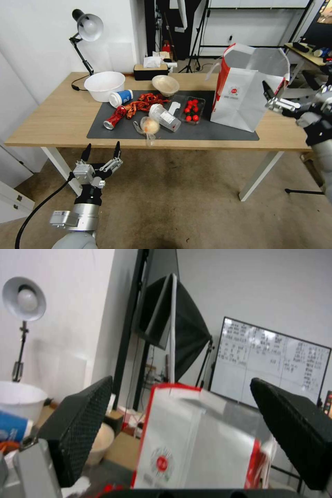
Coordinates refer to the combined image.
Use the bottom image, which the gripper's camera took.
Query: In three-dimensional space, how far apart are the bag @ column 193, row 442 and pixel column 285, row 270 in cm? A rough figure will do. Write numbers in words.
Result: two hundred ninety-six centimetres
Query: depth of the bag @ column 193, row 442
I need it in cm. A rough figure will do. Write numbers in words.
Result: twenty-seven centimetres
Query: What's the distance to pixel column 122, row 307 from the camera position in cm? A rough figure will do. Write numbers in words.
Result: one hundred one centimetres
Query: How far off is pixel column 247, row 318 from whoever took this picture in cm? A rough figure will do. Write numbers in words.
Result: two hundred forty-six centimetres
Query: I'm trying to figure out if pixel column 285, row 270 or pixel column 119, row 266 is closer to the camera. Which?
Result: pixel column 119, row 266
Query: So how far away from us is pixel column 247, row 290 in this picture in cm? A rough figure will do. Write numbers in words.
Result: two hundred forty-six centimetres
